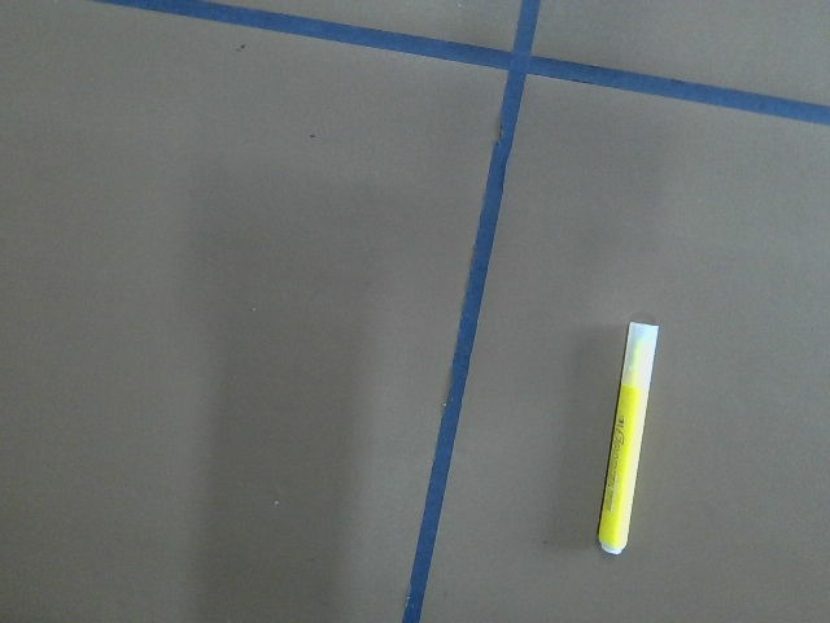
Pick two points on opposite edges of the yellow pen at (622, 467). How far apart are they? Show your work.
Real size ≈ 13.4 cm
Opposite edges: (610, 552), (644, 323)
Apparent size = sqrt((644 - 610)^2 + (552 - 323)^2) = 232 px
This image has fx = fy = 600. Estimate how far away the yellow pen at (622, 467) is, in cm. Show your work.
Distance = focal length * real size / apparent size = 600 * 13.4 / 232 = 34.7 cm
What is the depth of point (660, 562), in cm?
35.3
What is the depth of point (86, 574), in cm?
37.0
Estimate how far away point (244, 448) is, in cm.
36.1
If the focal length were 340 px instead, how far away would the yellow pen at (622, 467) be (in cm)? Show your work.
Distance = focal length * real size / apparent size = 340 * 13.4 / 232 = 19.6 cm
